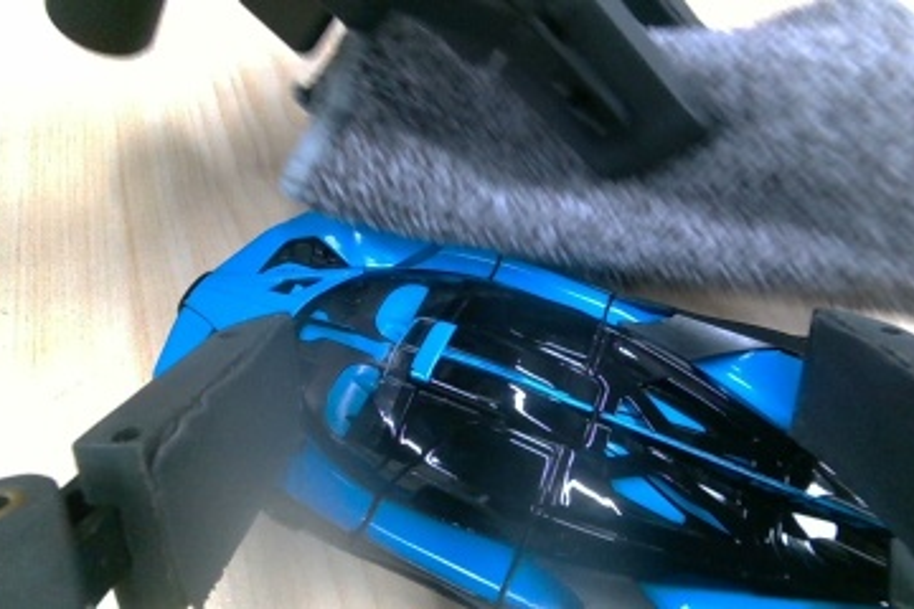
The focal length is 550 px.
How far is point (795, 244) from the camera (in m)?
0.106
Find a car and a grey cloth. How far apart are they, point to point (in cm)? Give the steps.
Car: pixel (549, 460), depth ≈ 8.3 cm
Grey cloth: pixel (818, 209), depth ≈ 10.3 cm
Gap across the image ≈ 6.7 cm
Depth gap = 10.3 - 8.3 = 2.0 cm
Distance = sqrt(gap across the image^2 + depth gap^2) = sqrt(6.7^2 + 2.0^2) = 7.0 cm
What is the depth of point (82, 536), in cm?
5.4
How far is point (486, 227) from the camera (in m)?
0.109
